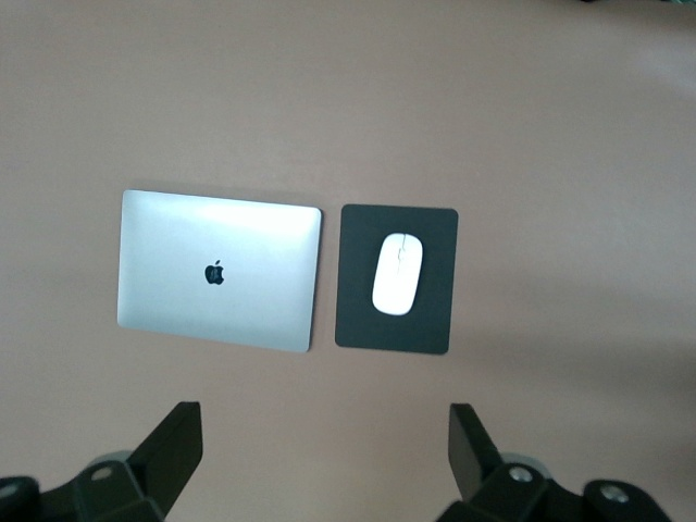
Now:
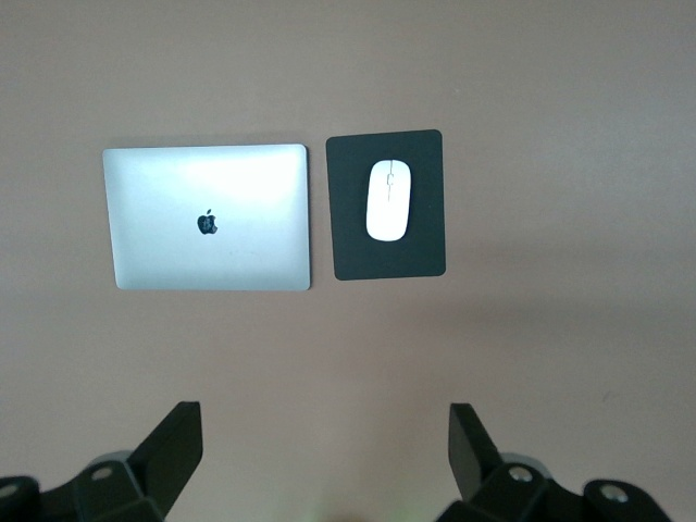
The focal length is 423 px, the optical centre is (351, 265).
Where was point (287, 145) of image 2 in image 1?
[303, 207]
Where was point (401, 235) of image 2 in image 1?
[407, 310]
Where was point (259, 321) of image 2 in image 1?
[253, 377]
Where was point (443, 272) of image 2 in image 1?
[445, 351]
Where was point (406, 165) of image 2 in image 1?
[418, 241]
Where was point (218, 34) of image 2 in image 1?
[250, 94]
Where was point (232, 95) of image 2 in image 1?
[256, 152]
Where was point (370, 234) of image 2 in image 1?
[375, 305]
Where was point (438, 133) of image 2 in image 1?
[455, 213]
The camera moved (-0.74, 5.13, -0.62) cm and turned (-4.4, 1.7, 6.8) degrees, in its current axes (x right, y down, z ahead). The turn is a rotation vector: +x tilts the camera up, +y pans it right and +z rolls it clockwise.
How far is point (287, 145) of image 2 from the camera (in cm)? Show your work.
In image 1: (303, 207)
Lens distortion: small
With the camera's turn undone = (303, 207) rotated by (4.4, -1.7, -6.8) degrees = (281, 180)
Shift in y = 180 - 145 = 35 px
Pixels from centre = 180 - 265 = -85 px
Depth = (focal length * move down - pixels from centre * move ahead) / shift = (423 * 5.13 - (-85) * (-0.62)) / 35 = (2169.99 - 52.7) / 35 = 2117.29 / 35 = 60.5 cm
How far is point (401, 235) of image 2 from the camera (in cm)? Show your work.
In image 1: (407, 310)
Lens distortion: small
With the camera's turn undone = (407, 310) rotated by (4.4, -1.7, -6.8) degrees = (397, 271)
Shift in y = 271 - 235 = 36 px
Pixels from centre = 271 - 265 = 6 px
Depth = (focal length * move down - pixels from centre * move ahead) / shift = (423 * 5.13 - 6 * (-0.62)) / 36 = (2169.99 - (-3.72)) / 36 = 2173.71 / 36 = 60.4 cm
